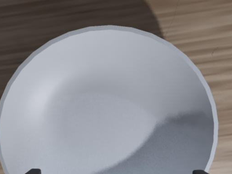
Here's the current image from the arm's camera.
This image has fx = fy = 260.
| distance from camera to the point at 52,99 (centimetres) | 20.9 |
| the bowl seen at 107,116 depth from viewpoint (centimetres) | 21.9 |
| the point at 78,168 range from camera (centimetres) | 22.6 |
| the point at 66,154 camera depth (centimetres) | 22.3 |
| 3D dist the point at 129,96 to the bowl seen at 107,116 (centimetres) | 2.5 |
